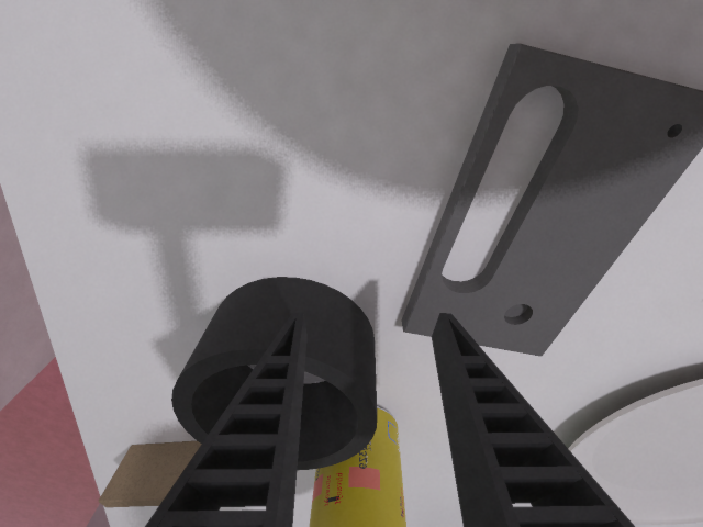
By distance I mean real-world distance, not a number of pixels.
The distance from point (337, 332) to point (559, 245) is 10.2 cm.
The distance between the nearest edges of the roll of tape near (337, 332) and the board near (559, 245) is 1.7 cm.
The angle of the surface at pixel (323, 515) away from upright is 0°.
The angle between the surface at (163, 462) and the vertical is 0°.
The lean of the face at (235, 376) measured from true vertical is 0°.
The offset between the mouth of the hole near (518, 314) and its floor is 0.6 cm.
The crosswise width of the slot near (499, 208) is 2.4 cm.
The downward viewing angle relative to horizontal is 57°.
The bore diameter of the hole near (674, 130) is 0.5 cm.
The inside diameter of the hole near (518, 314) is 1.3 cm.
